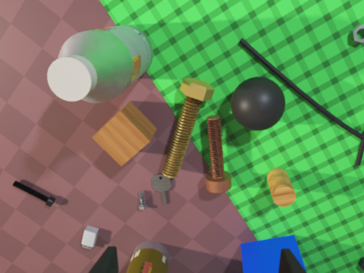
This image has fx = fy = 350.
> What's the camera's distance to the bottle near (100, 64)? No need to be exact.
26 cm
> camera to the spot at pixel (204, 78) distance pls
No need to be exact.
39 cm
> closest to cam between the block near (125, 134) and the key near (161, 185)?
the block
> Let me know the depth of the bolt near (218, 174). No need to be exact.
40 cm
> From the camera, how far is the ball near (258, 103)? No need to be exact.
34 cm
> The bolt near (218, 174) is how far from the block near (125, 134)? No need to be exact.
12 cm
> Now find how far the cylinder near (281, 187) is from the ball near (258, 103). No need to be exact.
10 cm
> need distance the spot at pixel (343, 251) to the key near (161, 185)
No need to be exact.
25 cm
